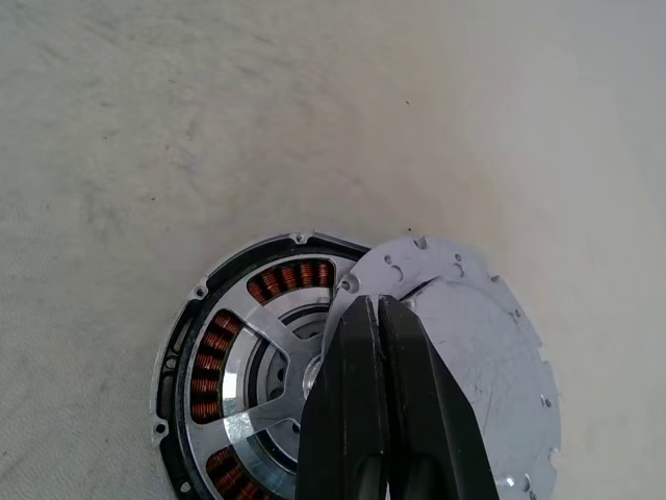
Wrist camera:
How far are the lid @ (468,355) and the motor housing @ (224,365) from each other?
6.2 cm
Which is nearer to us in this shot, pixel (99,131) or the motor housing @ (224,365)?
the motor housing @ (224,365)
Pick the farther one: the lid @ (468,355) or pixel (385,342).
the lid @ (468,355)
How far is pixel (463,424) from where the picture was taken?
6.4 cm
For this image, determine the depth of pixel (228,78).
16.6 cm
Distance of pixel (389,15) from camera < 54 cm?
yes
